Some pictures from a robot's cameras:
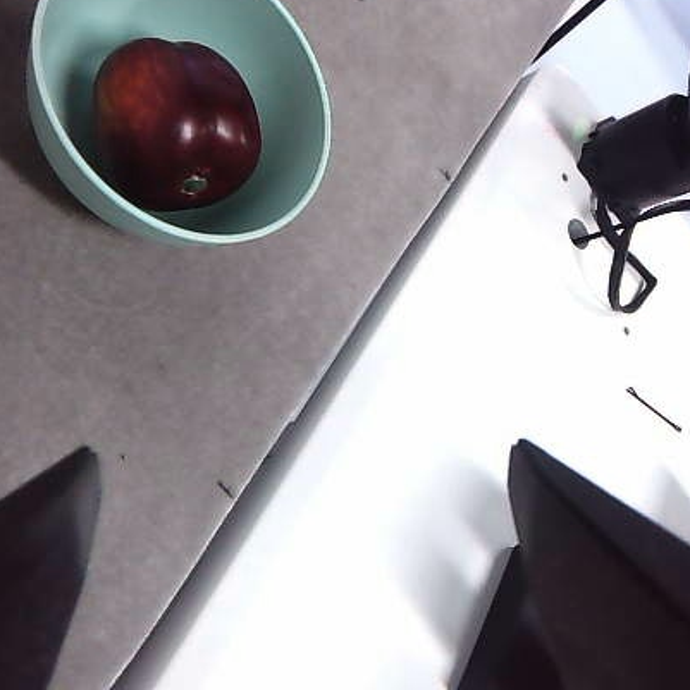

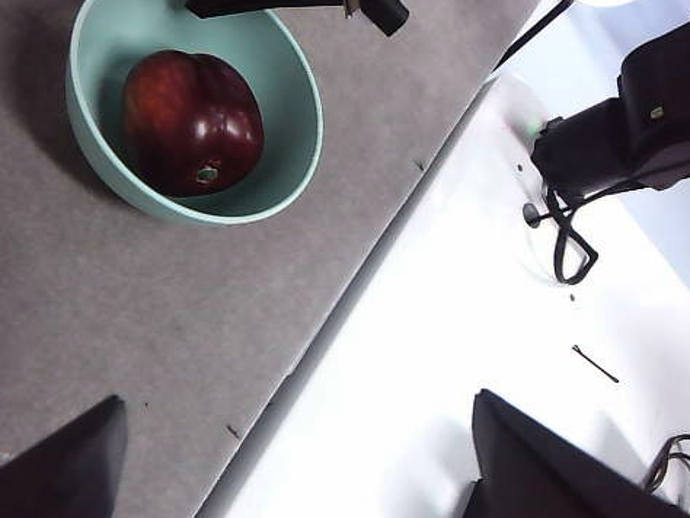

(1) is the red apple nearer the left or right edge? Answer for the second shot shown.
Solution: Left.
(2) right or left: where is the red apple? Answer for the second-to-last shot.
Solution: Left.
